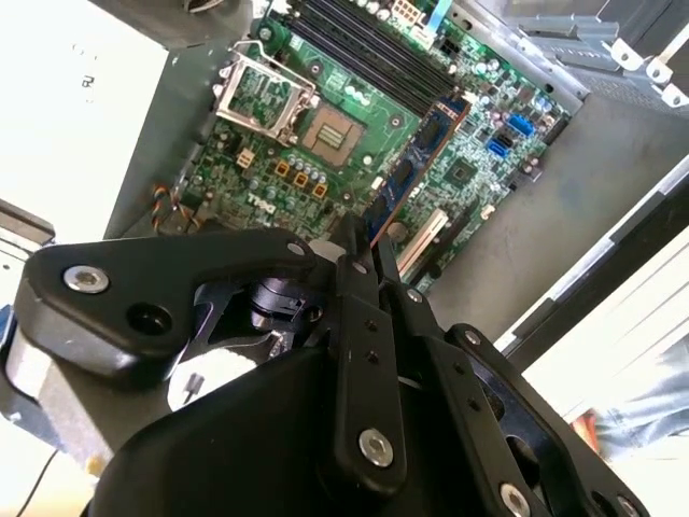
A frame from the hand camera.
if the fingers only open to 0.017 m, is the processor chip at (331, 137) too wide for them?
Answer:
yes
Looking through the camera, how would the processor chip at (331, 137) have to move, left/right, up/down and forward/back, to end up at the motherboard at (367, 108)? I need it in metres. Use signs: + is right and up and forward.
Answer:
(+0.029, +0.020, -0.010)
